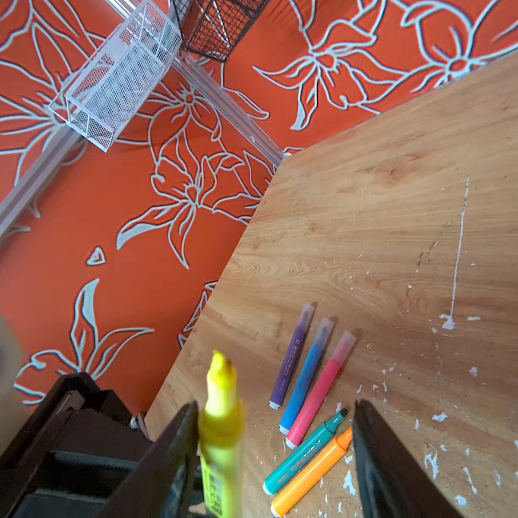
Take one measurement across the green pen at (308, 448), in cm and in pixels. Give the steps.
Physical span ≈ 12.3 cm
Edge pixels: (265, 492), (347, 410)
Apparent span = √((347 - 265)² + (492 - 410)²) = 116 px
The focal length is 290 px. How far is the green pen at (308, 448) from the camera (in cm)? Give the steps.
Depth = focal length × physical span / apparent span = 290 × 12.3 / 116 = 30.8 cm
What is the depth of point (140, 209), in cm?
68.6
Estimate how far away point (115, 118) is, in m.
0.565
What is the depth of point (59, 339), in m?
0.601
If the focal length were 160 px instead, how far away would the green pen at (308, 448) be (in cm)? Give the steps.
Depth = focal length × physical span / apparent span = 160 × 12.3 / 116 = 17.0 cm
